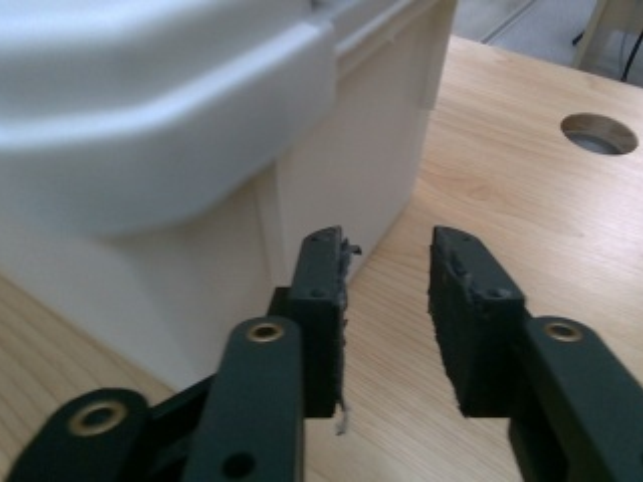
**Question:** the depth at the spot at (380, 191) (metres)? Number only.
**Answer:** 0.190

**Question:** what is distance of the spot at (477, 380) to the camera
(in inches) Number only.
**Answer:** 3.0

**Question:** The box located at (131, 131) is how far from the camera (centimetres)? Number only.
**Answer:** 6.3

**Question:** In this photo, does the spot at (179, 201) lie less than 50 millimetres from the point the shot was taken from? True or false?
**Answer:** False.

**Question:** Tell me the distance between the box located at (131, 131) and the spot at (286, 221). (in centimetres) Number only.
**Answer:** 5.8

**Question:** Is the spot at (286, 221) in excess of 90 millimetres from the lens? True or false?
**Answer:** True.

